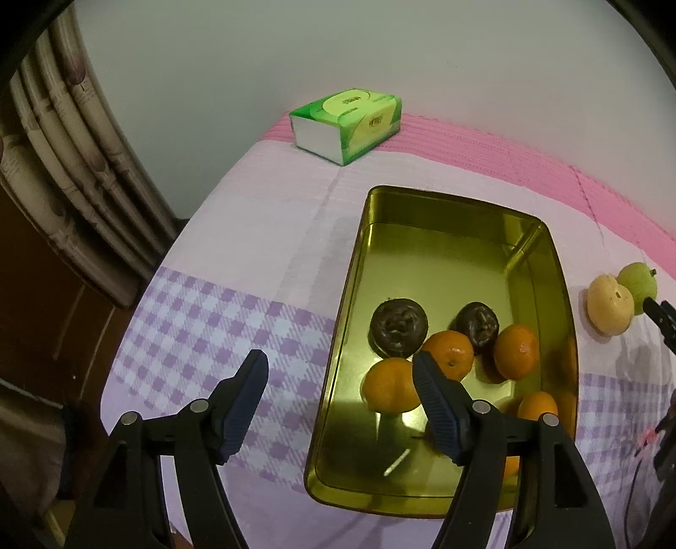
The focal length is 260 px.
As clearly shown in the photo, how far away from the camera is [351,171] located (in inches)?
11.70

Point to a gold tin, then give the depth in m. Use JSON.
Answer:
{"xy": [440, 248], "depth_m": 0.229}

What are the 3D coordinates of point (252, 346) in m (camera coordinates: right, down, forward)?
(-0.069, 0.049, 0.195)

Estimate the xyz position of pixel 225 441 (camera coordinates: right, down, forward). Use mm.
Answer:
(-34, 48, 63)

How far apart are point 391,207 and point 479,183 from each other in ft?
0.51

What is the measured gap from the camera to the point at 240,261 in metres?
0.24

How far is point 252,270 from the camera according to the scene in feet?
0.76

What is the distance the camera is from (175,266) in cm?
24.3

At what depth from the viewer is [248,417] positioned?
0.271ft

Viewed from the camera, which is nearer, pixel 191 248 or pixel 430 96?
pixel 191 248

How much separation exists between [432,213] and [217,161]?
63.0 cm

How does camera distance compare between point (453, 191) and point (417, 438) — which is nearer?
point (417, 438)

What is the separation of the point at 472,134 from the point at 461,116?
0.04 m

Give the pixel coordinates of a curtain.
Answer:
[71,168]

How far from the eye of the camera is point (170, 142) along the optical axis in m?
0.56

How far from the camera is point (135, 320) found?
213 millimetres

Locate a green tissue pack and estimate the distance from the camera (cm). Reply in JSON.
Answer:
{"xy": [346, 123], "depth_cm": 25.7}

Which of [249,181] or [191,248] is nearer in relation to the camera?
[191,248]

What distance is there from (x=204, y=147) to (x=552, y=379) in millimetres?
807

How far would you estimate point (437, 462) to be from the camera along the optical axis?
14.1 cm
